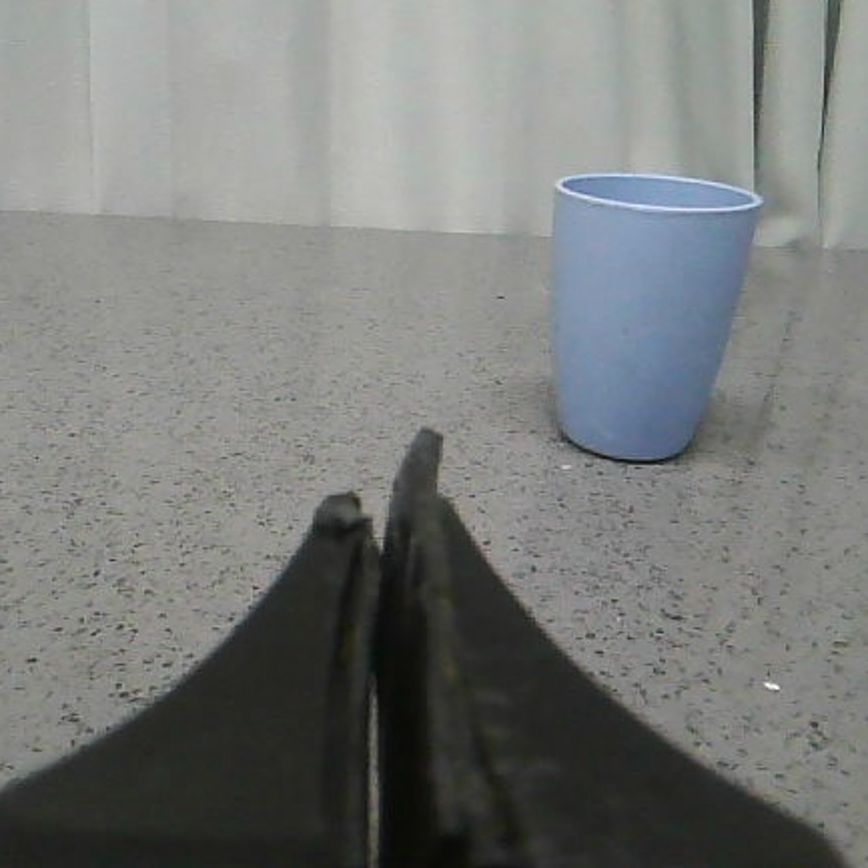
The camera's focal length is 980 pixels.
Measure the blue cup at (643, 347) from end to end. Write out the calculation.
True size ≈ 12.4 cm
Opposite edges: (631, 462), (661, 175)
Size in the image = √((661 - 631)² + (462 - 175)²) = 289 px
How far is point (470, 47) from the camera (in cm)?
75.1
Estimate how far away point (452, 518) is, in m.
0.111
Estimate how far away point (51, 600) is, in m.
0.288
